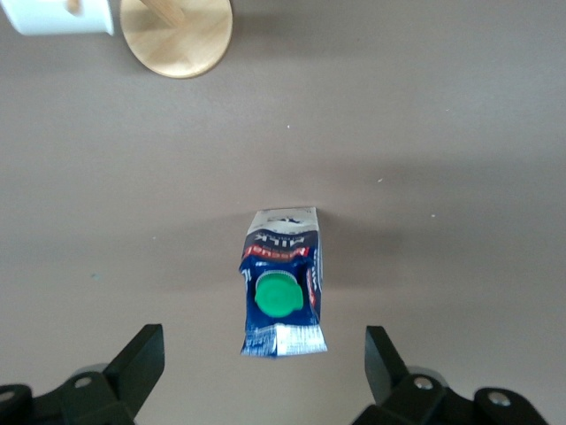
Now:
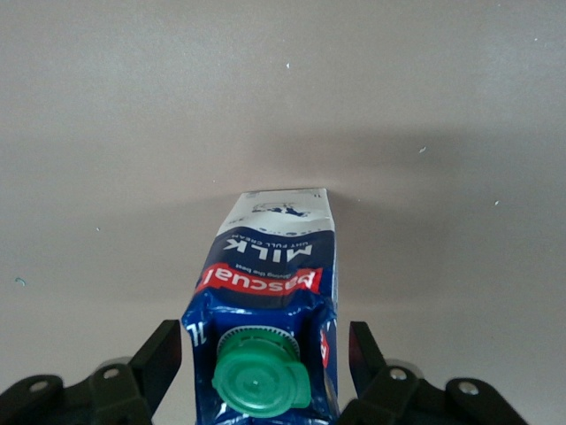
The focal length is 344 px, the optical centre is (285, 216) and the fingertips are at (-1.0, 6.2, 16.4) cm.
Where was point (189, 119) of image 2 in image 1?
[222, 161]
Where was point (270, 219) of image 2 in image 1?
[279, 225]
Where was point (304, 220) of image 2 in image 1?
[300, 226]
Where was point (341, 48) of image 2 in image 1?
[323, 114]
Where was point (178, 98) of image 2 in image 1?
[214, 148]
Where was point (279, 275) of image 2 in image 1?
[286, 251]
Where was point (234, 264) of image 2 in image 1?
[262, 245]
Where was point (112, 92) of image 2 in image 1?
[171, 144]
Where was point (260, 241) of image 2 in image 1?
[274, 236]
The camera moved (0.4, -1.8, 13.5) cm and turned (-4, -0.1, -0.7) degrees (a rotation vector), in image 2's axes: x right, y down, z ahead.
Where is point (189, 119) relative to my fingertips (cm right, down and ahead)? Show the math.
Match in image 1: (222, 161)
Lens distortion: small
Without the rotation = (222, 161) rotated by (4, 0.1, 0.7) degrees = (223, 135)
Disparity in x = 223 - 189 = 34 px
Pixels from centre = 223 - 285 = -62 px
Depth = (focal length × move right - pixels from centre × move ahead) / disparity = (344 × 0.4 - (-62) × 13.5) / 34 = (137.6 - (-837)) / 34 = 974.6 / 34 = 28.7 cm
Right of the camera = (x - centre x) × depth / focal length = (189 - 285) × 28.7 / 344 = -8.0 cm
Down from the camera = (y - centre y) × depth / focal length = (119 - 216) × 28.7 / 344 = -8.1 cm
Offset = (right, down, depth) - fingertips = (-8.0, -8.1, 28.7) - (-1.0, 6.2, 16.4) = (-7.0, -14.3, 12.3) cm
Between the fingers? no
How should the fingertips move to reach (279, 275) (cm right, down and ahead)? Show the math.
Match in image 1: (286, 251)
Lens distortion: small
Without the rotation = (286, 251) rotated by (4, 0.1, 0.7) degrees = (286, 227)
Disparity in y = 227 - 275 = -48 px
Pixels from centre = 227 - 216 = 11 px
Depth = (focal length × move down - pixels from centre × move ahead) / disparity = (344 × (-1.8) - 11 × 13.5) / (-48) = (-619.2 - 148.5) / (-48) = -767.7 / (-48) = 16.0 cm
Right of the camera = (x - centre x) × depth / focal length = (279 - 285) × 16.0 / 344 = -0.3 cm
Down from the camera = (y - centre y) × depth / focal length = (275 - 216) × 16.0 / 344 = 2.7 cm
Offset = (right, down, depth) - fingertips = (-0.3, 2.7, 16.0) - (-1.0, 6.2, 16.4) = (0.7, -3.5, -0.4) cm
Between the fingers? no
